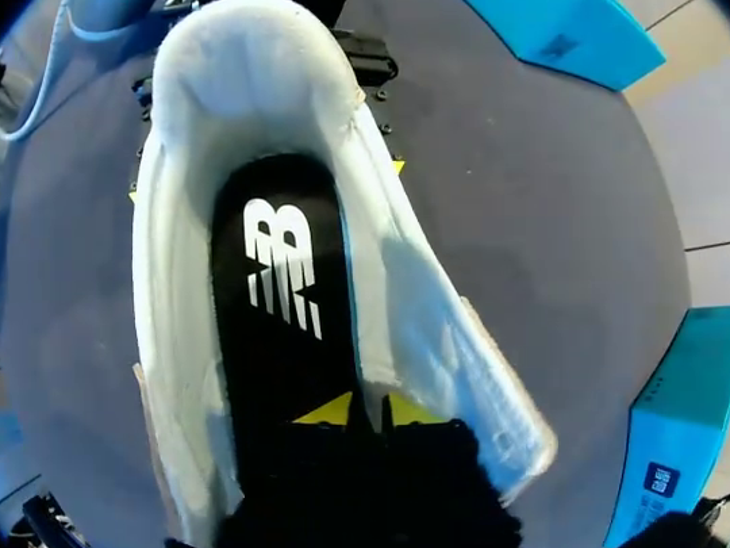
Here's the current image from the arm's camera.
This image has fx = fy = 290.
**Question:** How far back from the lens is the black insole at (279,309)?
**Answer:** From where the picture was taken, the black insole at (279,309) is about 11 centimetres away.

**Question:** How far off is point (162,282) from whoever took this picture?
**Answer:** From the lens, point (162,282) is about 7 centimetres away.

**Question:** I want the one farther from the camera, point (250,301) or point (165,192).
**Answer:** Between point (250,301) and point (165,192), the one lying at greater depth is point (250,301).

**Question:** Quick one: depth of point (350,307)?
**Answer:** The camera sees point (350,307) at a depth of 11 centimetres.

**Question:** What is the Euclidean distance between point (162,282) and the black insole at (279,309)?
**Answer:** The estimated distance from the black insole at (279,309) to point (162,282) is 5 centimetres.

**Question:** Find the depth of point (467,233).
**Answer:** Along the camera's viewing axis, point (467,233) is 17 centimetres out.

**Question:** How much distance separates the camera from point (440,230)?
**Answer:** The camera sees point (440,230) at a depth of 17 centimetres.

